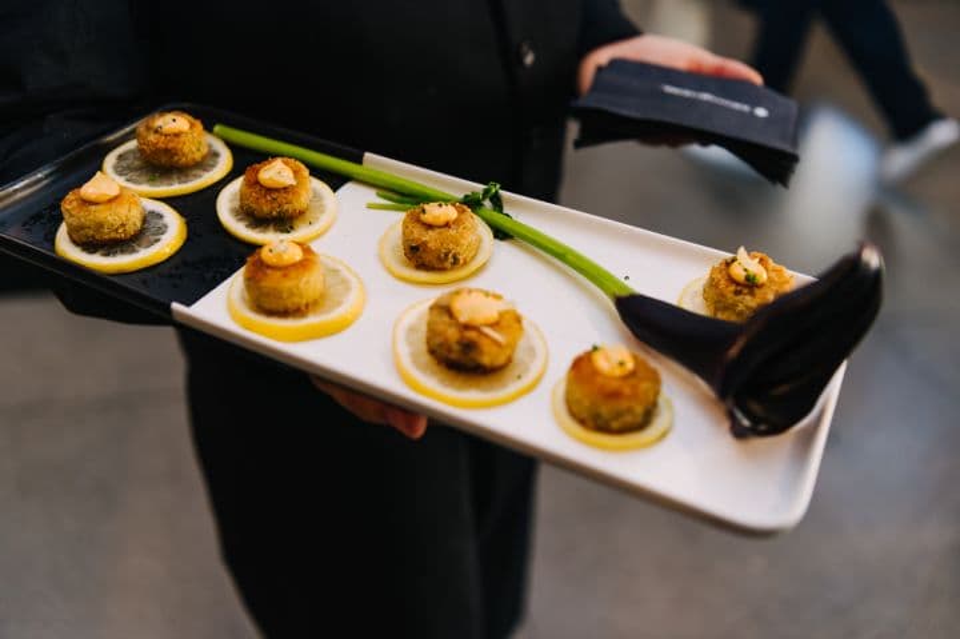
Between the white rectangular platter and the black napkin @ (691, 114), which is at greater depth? The black napkin
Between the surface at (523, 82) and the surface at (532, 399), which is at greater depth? The surface at (523, 82)
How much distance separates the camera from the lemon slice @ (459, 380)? 0.496 metres
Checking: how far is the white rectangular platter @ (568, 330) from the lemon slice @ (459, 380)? 0.060 metres
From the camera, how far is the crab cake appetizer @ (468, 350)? 0.492 metres
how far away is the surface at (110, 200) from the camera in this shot 0.541 metres
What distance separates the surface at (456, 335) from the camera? 0.496 metres
